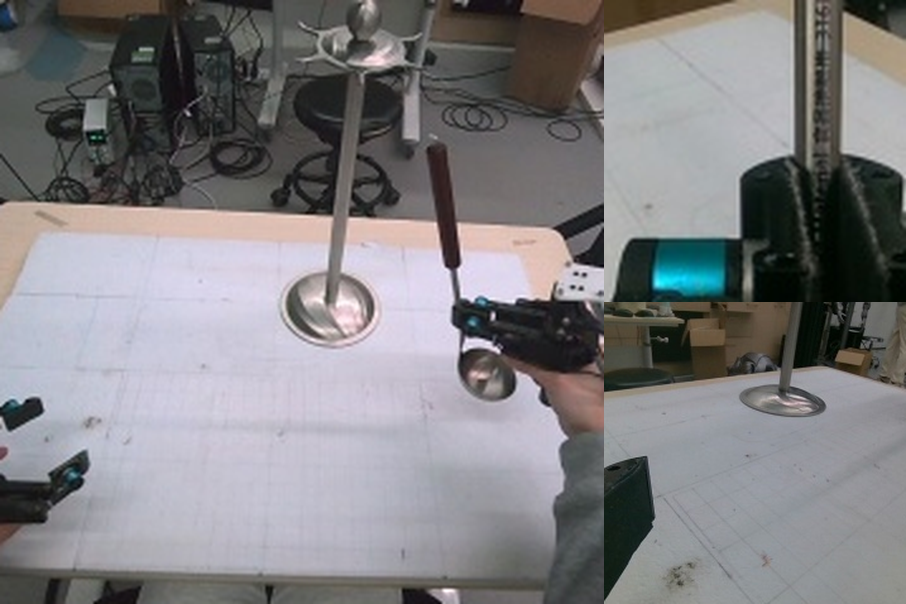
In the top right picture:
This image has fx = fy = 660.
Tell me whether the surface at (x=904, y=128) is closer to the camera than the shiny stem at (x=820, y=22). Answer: No.
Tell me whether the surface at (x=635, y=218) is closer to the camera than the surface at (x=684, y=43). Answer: Yes.
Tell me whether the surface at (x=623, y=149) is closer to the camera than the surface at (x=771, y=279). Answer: No.
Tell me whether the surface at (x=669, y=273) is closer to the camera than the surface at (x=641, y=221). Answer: Yes.
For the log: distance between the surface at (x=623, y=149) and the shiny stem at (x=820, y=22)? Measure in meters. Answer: 0.426 metres.
